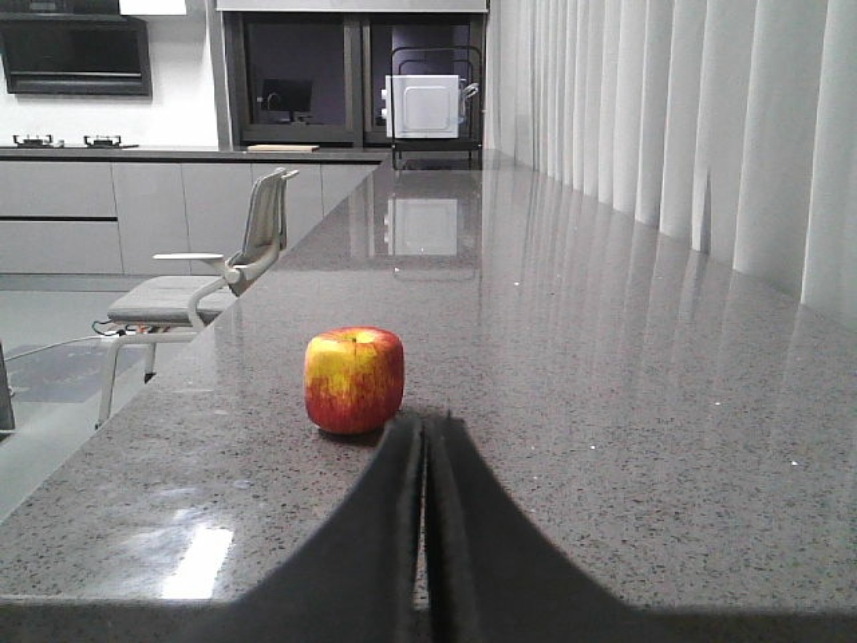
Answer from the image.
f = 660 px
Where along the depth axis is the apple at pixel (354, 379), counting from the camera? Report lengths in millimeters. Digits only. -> 422
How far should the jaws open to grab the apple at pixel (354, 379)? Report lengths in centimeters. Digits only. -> 7
